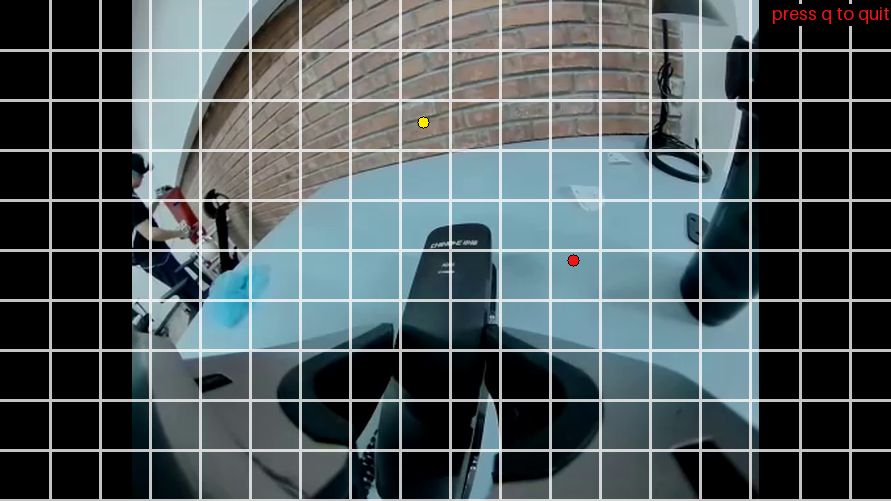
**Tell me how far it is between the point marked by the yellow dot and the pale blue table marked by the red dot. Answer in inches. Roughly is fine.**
About 21 inches.

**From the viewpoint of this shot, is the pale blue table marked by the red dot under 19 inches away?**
Yes.

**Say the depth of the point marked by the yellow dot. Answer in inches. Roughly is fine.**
About 20 inches.

